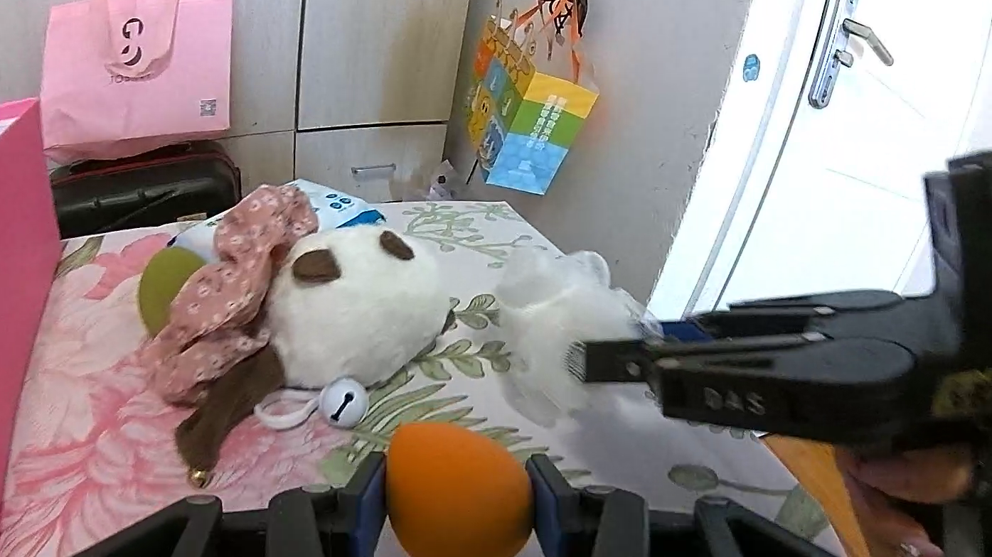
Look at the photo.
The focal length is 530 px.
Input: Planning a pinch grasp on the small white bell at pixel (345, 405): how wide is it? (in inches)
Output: 0.8 inches
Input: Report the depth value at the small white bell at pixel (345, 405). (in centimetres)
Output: 21.7 centimetres
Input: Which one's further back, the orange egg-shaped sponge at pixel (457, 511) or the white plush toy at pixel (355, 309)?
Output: the white plush toy
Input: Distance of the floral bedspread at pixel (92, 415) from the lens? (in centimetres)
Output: 19.8 centimetres
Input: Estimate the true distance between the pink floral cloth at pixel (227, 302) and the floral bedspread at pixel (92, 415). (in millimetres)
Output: 89 millimetres
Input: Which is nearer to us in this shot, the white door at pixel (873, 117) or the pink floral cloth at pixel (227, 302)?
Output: the pink floral cloth
